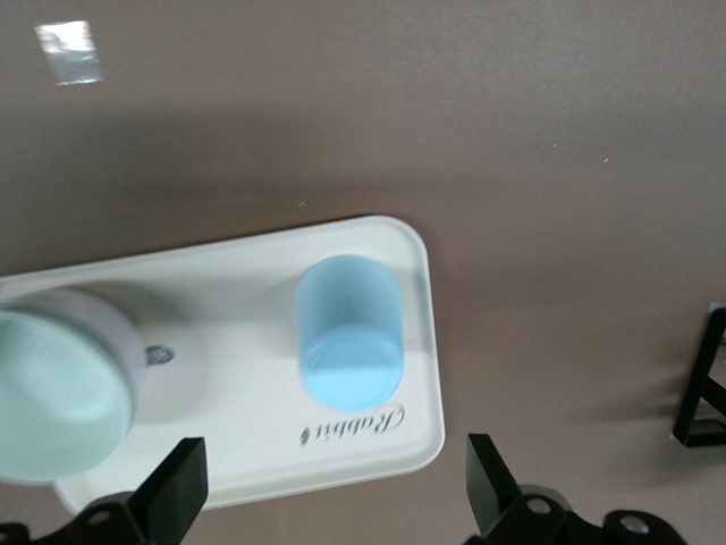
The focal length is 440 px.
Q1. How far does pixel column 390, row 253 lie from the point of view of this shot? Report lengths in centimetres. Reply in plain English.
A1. Depth: 30 cm.

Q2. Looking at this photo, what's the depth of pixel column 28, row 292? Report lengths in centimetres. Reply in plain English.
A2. That's 28 cm.

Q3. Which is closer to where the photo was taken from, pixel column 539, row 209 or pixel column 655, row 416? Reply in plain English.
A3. The closer one is pixel column 539, row 209.

